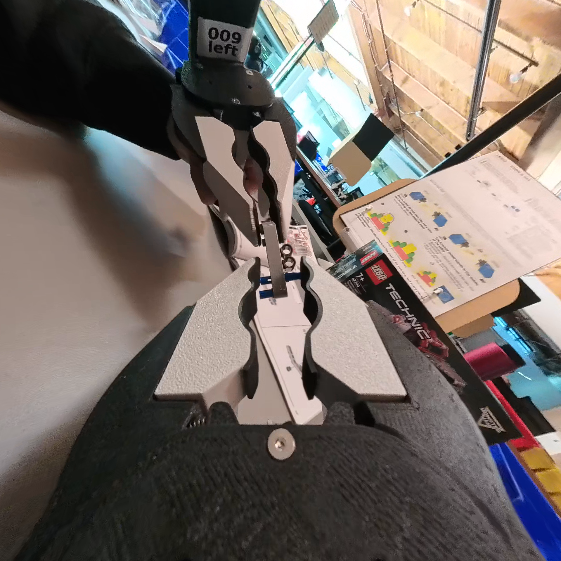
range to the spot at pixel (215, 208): 0.318 m
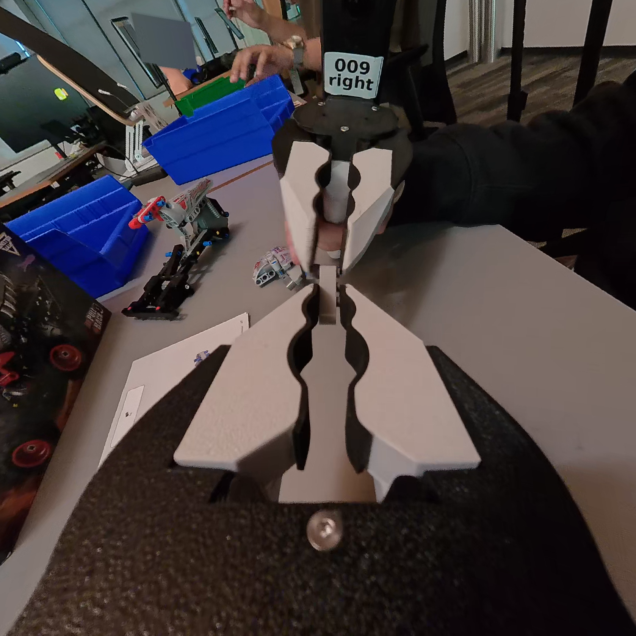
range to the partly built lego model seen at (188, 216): 0.363 m
